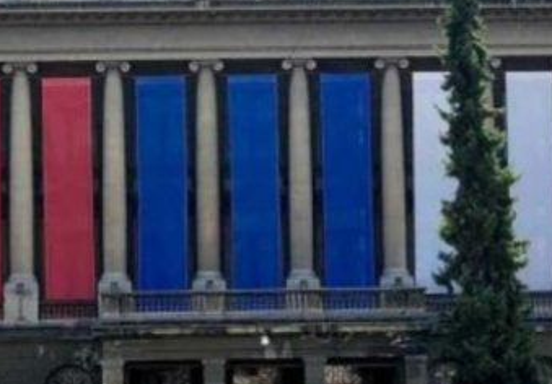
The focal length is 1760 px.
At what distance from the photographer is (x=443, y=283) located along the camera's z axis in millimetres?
65036

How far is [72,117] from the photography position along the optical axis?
235 feet

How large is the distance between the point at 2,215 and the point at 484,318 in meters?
20.8

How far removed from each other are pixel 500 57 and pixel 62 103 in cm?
1824

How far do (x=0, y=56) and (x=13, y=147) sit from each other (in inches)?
152

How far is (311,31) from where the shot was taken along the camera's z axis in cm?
7299

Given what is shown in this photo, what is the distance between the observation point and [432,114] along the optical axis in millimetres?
72202

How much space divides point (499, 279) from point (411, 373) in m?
4.76

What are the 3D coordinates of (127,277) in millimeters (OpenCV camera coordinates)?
(-5996, 3460, 70951)

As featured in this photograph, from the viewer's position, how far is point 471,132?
209ft

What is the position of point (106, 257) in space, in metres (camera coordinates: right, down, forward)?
(-6.86, 2.67, 70.99)

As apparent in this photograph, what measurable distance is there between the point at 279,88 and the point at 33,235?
38.7ft

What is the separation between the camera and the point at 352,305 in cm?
6649

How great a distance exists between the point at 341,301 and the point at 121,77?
13811 mm

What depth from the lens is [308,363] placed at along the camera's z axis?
63.9 meters

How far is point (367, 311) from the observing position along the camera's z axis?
215 ft

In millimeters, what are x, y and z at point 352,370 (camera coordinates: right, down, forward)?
(2930, 6831, 67414)

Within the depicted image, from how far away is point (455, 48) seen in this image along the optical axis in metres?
64.1
